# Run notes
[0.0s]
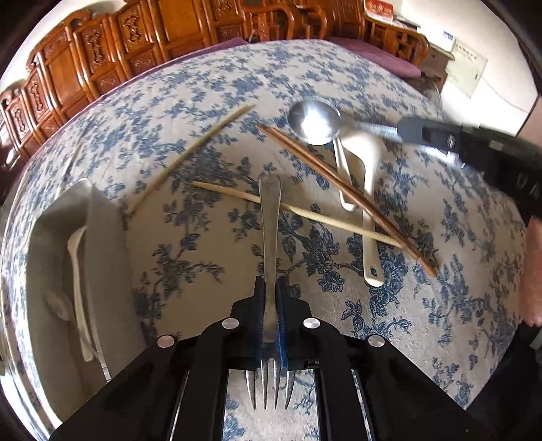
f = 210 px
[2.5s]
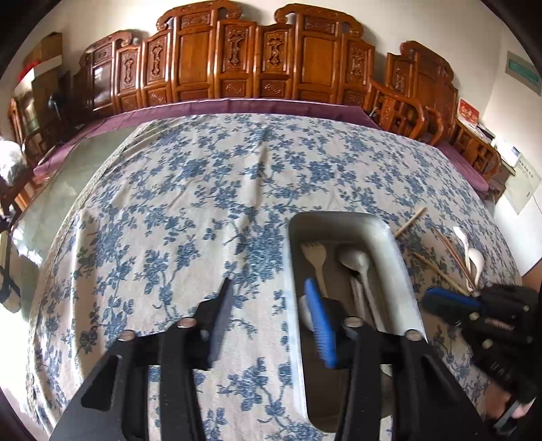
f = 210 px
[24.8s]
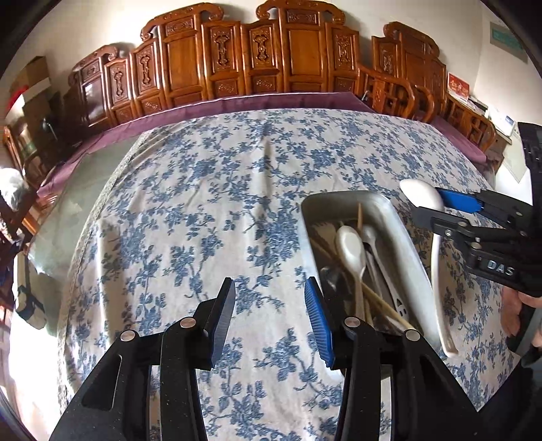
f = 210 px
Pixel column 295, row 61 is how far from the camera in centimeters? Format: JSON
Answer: {"answer_cm": 89.0}
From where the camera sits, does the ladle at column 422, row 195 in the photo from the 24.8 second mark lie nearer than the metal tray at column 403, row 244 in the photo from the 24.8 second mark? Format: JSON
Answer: {"answer": true}
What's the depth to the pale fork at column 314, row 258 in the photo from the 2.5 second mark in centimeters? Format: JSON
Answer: {"answer_cm": 22.3}
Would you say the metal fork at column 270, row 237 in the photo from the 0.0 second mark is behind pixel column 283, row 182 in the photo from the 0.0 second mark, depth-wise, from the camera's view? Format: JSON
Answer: {"answer": false}
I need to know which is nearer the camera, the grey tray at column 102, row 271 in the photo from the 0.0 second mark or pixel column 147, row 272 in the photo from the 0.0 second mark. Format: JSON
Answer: {"answer": "grey tray at column 102, row 271 in the photo from the 0.0 second mark"}
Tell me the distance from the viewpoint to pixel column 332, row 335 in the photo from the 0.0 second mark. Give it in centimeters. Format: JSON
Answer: {"answer_cm": 7.1}
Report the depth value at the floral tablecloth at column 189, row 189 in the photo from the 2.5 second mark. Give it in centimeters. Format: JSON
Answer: {"answer_cm": 30.9}
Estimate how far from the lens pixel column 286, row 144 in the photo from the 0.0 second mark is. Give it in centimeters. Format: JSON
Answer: {"answer_cm": 19.8}
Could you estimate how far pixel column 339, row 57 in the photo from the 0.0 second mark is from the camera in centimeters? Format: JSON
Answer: {"answer_cm": 34.7}
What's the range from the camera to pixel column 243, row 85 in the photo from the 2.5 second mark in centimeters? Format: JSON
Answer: {"answer_cm": 95.7}
